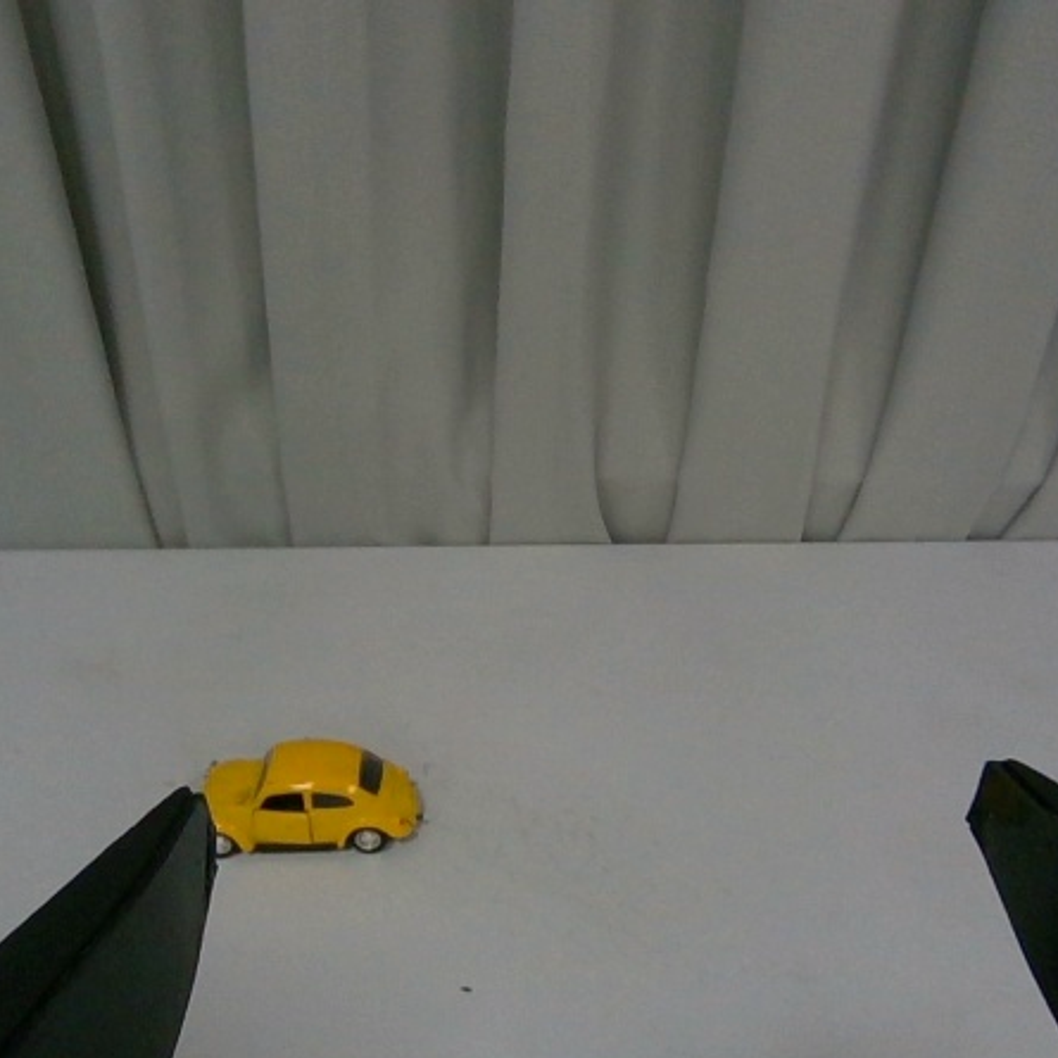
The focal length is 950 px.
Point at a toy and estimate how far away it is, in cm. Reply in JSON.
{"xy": [315, 795], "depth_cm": 40.6}
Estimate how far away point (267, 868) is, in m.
0.432
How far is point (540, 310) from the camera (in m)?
0.572
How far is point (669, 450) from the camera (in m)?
0.638
